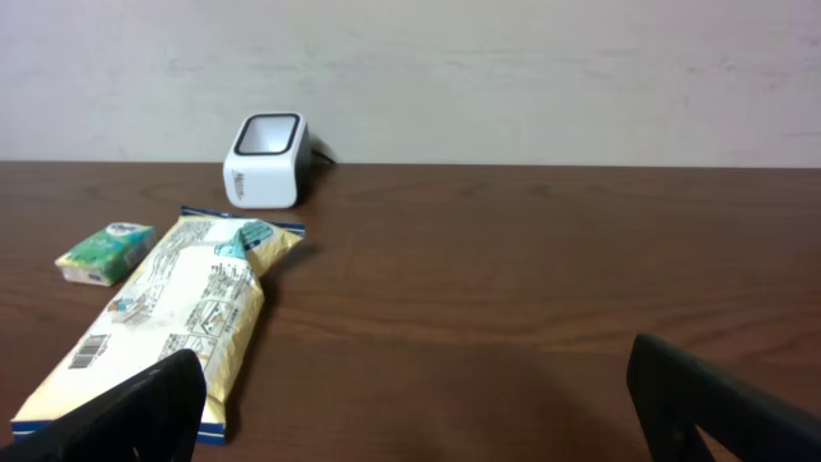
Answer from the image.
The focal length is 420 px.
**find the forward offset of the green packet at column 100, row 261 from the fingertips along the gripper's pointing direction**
25.8 cm.

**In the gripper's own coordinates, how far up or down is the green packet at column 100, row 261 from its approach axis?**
Down: 11.2 cm.

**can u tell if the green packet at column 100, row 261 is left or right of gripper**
Left.

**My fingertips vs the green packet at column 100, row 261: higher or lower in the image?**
Lower.

